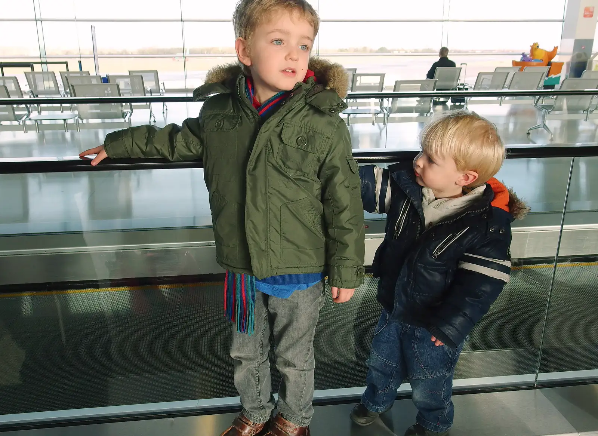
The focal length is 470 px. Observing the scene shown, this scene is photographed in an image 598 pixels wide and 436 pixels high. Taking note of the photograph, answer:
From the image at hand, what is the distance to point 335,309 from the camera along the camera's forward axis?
249 centimetres

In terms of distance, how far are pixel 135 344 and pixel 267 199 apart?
105 centimetres

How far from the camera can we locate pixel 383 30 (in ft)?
41.6

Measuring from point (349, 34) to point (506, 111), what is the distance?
5971 mm

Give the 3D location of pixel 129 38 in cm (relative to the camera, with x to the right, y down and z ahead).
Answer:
(-424, -448, 1182)

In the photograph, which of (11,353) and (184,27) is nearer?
(11,353)

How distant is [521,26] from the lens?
41.7 ft

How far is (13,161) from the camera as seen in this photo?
1324 millimetres

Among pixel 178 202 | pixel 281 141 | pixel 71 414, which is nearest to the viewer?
pixel 281 141

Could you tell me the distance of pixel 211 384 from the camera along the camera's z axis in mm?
1698

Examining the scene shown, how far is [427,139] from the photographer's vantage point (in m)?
1.20

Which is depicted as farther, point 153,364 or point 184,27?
point 184,27

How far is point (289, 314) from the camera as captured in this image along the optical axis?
1231mm

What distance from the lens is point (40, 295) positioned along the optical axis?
200 cm

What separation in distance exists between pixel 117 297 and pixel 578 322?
1.85m

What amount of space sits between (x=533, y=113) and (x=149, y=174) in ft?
22.7

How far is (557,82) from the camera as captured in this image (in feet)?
30.7

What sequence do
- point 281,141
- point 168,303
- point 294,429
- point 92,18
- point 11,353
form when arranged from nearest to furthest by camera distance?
1. point 281,141
2. point 294,429
3. point 11,353
4. point 168,303
5. point 92,18

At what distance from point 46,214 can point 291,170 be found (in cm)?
172

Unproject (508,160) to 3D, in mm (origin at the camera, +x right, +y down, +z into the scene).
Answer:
(1107, -301, 2502)

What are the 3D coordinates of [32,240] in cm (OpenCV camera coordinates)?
(-132, 11, 234)

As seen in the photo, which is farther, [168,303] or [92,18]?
[92,18]

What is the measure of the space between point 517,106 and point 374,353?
26.4ft
